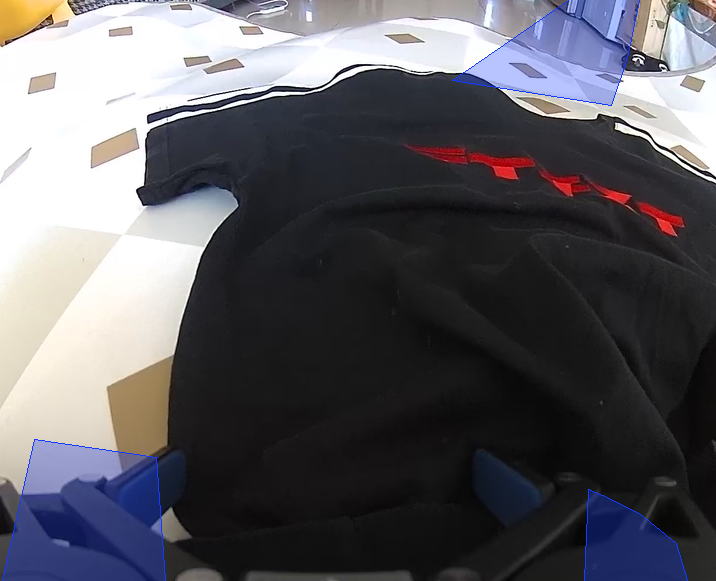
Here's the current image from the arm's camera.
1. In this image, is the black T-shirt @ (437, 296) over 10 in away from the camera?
No
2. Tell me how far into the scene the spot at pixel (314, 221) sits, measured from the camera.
8.8 in
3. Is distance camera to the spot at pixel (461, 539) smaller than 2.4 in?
No
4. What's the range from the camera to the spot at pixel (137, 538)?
2.4 in
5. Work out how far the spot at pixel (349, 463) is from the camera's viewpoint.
5.4 in
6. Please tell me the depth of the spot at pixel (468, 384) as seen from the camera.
5.9 in
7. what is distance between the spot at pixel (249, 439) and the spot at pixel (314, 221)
4.6 in
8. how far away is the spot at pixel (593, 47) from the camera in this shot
70.9 in
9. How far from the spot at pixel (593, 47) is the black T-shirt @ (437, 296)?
94.9 in
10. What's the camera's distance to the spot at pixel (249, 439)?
5.8 in
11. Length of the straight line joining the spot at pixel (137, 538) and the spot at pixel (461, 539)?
3.8 in
